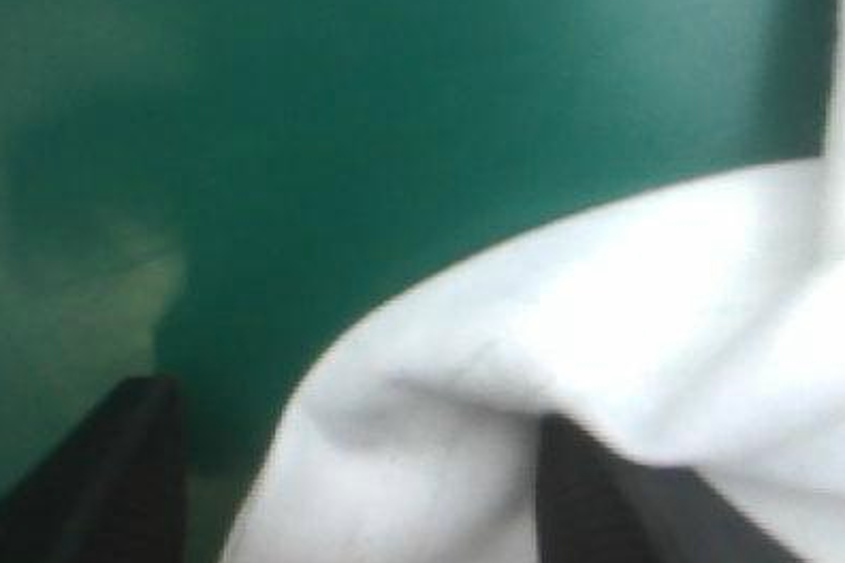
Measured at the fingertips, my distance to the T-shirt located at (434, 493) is 0.01 m.
